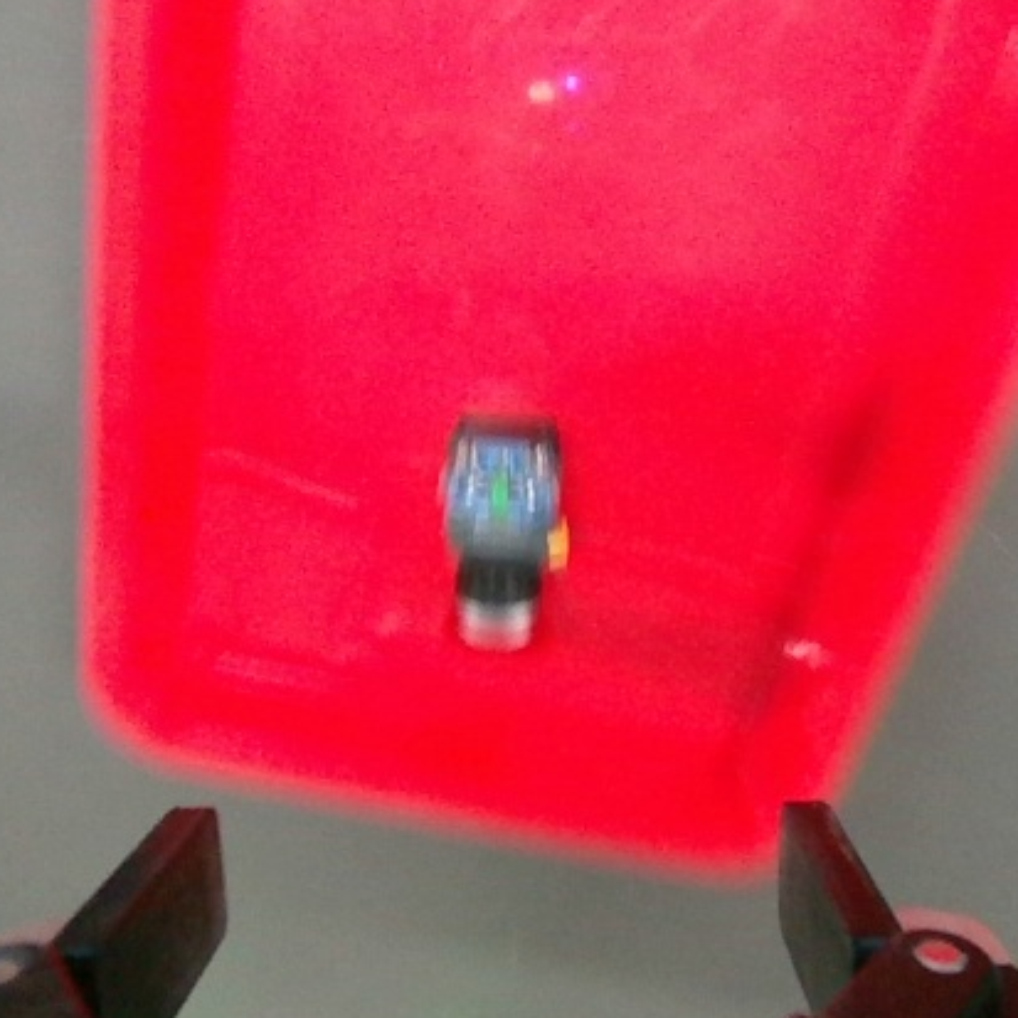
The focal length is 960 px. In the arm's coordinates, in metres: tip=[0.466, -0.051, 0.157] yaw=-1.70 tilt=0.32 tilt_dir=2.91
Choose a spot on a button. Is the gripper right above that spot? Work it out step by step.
Button: at (501, 523)
Going straight down, the gripper lands at: (543, 535)
Gap right in the picture: about -0.013 m
Gap up in the picture: about 0.004 m
Picture right, in the arm's axes = (cos(yaw), sin(yaw)) = (cos(-1.70), sin(-1.70)) = (-0.129, -0.992)
Picture up, in the arm's axes = (-sin(yaw), cos(yaw)) = (0.992, -0.129)
Move = gap right * picture right + gap up * picture up = -0.013 * (-0.129, -0.992) + 0.004 * (0.992, -0.129) = (0.006, 0.012) m
Goal = tip + move = (0.466, -0.051) + (0.006, 0.012) = (0.472, -0.039) m
Length of the move = sqrt(0.006^2 + 0.012^2) = 0.013 m
Lined up (within 0.02 m)? 0.013 < 0.02, so yes
